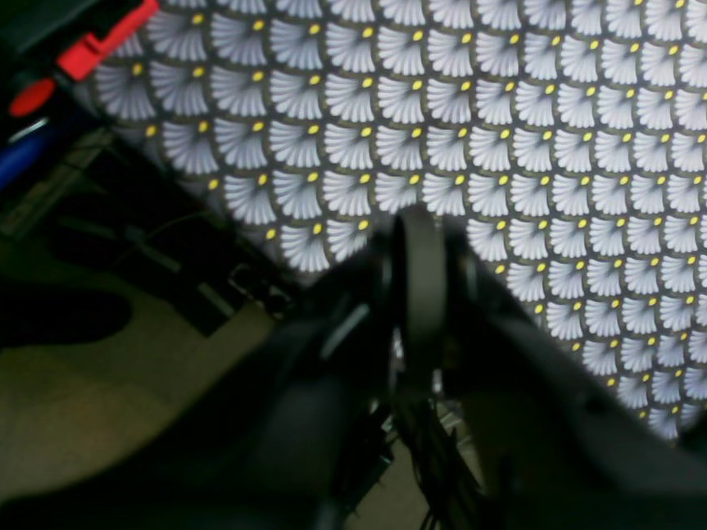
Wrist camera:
how far away is pixel [338, 47] from the camera in this shot
[A] 9.4 inches
[B] 16.5 inches
=> [A]
Could you work out the distance between pixel [647, 24] and the purple-white scallop-patterned tablecloth at [616, 126]?
[A] 2.5 inches
[B] 4.5 inches
=> [A]
What's the distance from my viewpoint to pixel [656, 113]?
[A] 10.2 inches
[B] 2.5 inches
[C] 5.1 inches
=> [A]
Which of pixel [248, 328] and the purple-white scallop-patterned tablecloth at [616, 126] is at the front, depth-wise?
[A] the purple-white scallop-patterned tablecloth at [616, 126]
[B] pixel [248, 328]
=> [A]
Give me the range from the camera to pixel [412, 201].
[A] 2.0 inches
[B] 5.8 inches
[C] 3.4 inches
[D] 10.0 inches
=> [D]
Find out if pixel [647, 24] is farther than 21 inches from the camera
[A] Yes
[B] No
=> [B]
Estimate the real-world distance between pixel [656, 113] and pixel [537, 232].
[A] 4.4 inches
[B] 6.7 inches
=> [A]
